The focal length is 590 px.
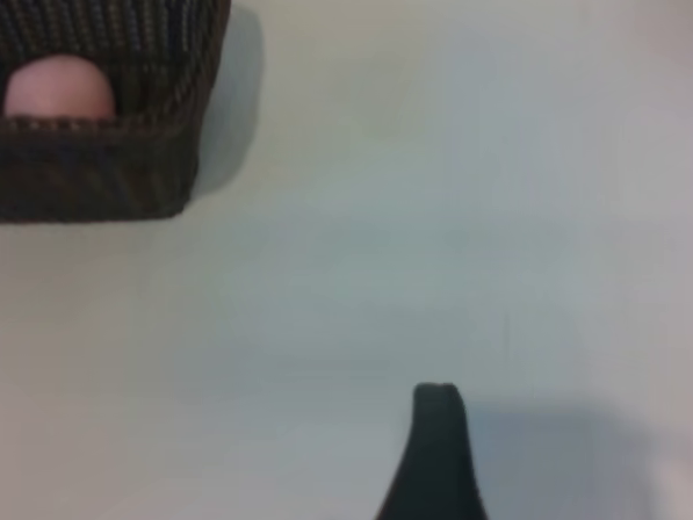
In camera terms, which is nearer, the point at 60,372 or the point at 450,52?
the point at 60,372

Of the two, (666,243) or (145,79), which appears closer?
(666,243)

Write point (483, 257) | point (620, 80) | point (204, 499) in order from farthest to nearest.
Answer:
1. point (620, 80)
2. point (483, 257)
3. point (204, 499)

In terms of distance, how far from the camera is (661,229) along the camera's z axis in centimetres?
33.5

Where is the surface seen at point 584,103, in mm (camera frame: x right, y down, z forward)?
(163, -107, 405)

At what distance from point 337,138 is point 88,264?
0.17 m

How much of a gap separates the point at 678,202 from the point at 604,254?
6.4cm

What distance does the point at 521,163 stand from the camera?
369 mm

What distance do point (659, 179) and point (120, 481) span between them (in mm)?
333

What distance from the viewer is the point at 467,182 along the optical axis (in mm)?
361

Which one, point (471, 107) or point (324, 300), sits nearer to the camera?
point (324, 300)

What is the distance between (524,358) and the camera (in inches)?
11.65

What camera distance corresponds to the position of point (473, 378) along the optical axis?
29.1 centimetres

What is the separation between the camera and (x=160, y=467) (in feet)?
0.88

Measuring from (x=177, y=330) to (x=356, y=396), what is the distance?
96mm

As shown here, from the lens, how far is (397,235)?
0.34m

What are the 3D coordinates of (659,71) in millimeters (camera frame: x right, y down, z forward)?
(226, -136, 427)

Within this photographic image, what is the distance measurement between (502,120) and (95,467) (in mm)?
311

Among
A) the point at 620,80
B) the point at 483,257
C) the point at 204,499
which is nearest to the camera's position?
the point at 204,499

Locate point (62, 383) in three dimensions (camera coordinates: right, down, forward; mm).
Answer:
(-135, 59, 290)

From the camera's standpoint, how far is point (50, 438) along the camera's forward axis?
0.27 metres

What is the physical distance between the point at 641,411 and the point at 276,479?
0.17m

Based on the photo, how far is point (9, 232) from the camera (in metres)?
0.35
